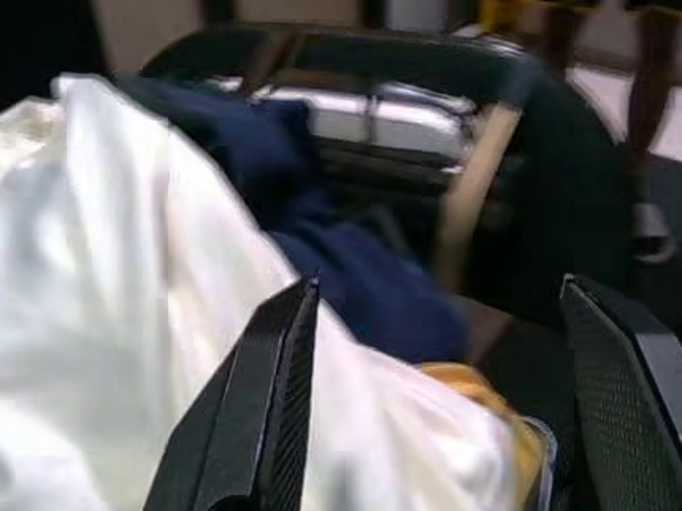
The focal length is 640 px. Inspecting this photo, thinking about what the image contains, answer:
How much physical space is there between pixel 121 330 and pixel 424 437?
0.093 meters

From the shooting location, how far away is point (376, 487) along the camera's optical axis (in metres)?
0.168

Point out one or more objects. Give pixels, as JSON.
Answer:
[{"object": "dark blue garment", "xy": [322, 215]}]

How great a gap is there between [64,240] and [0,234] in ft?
0.075

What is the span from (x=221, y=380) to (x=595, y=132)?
0.366m

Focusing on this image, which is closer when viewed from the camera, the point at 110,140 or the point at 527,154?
the point at 110,140

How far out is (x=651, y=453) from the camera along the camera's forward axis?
7.8 centimetres

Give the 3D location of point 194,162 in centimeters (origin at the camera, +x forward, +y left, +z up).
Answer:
(21.9, 4.9, 3.2)

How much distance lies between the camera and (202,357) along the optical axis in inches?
7.17

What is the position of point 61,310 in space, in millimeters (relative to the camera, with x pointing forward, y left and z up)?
(186, 78, -15)

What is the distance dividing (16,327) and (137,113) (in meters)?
0.084

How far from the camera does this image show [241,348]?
9.1 centimetres

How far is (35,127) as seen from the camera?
272 mm

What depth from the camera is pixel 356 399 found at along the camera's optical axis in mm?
182

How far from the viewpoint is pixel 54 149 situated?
8.71 inches

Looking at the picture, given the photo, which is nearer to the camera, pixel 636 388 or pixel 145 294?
pixel 636 388

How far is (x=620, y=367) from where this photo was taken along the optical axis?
8.9cm

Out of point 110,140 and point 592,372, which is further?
point 110,140
